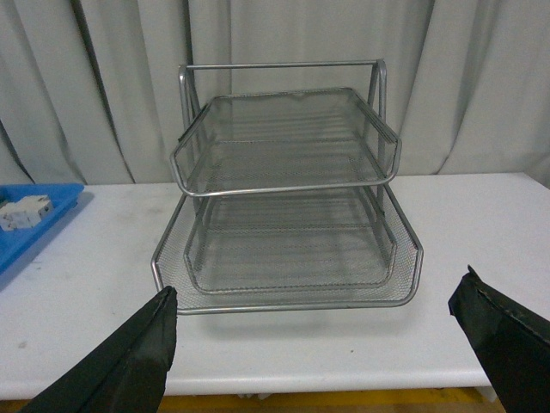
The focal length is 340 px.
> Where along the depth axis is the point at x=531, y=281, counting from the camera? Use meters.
Roughly 0.473 m from the viewpoint.
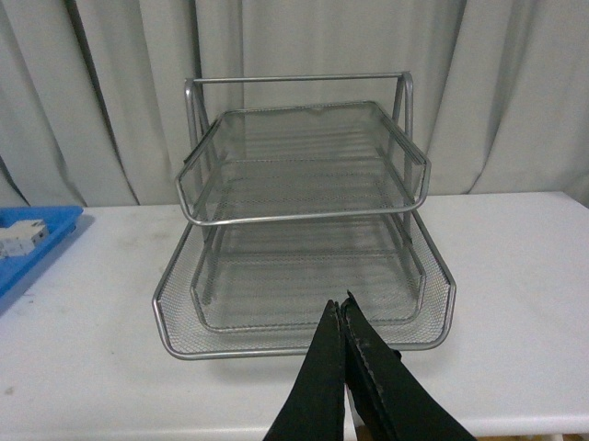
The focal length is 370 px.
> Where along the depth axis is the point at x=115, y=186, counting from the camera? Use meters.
Roughly 0.713 m from the viewpoint.
